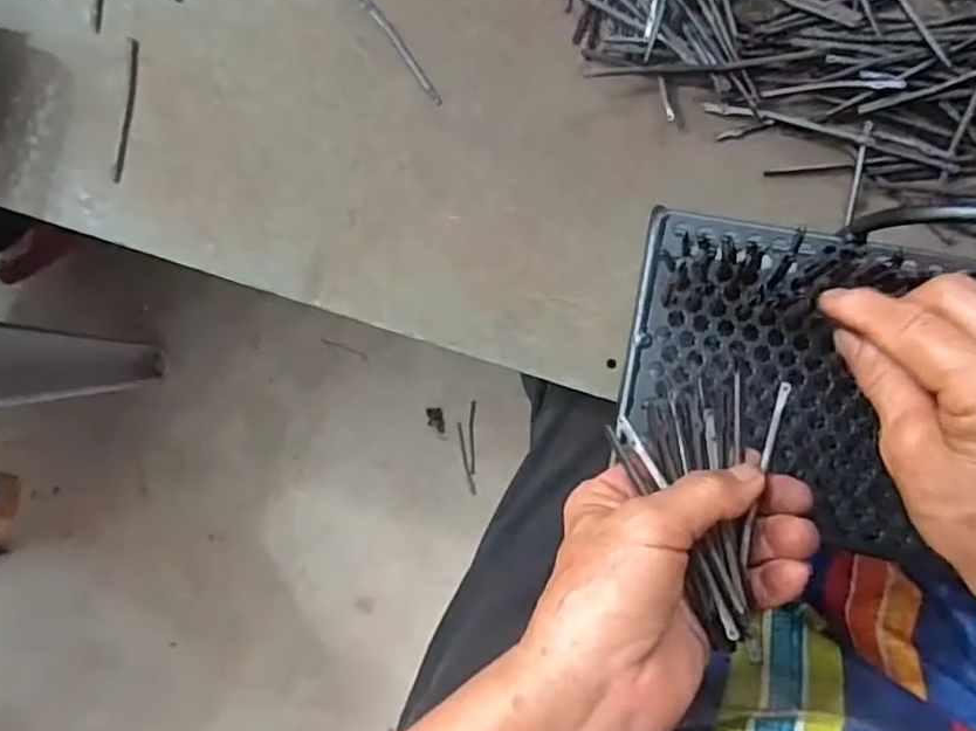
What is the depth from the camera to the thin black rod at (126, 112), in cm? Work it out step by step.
Opposite edges: (135, 39), (118, 183)
Real size across the view ≈ 9.8 cm
Size in the image = √((135 - 118)² + (183 - 39)²) = 145 px
Focal length ≈ 710 px
Depth = focal length × real size / size in the image = 710 × 9.8 / 145 = 48.0 cm
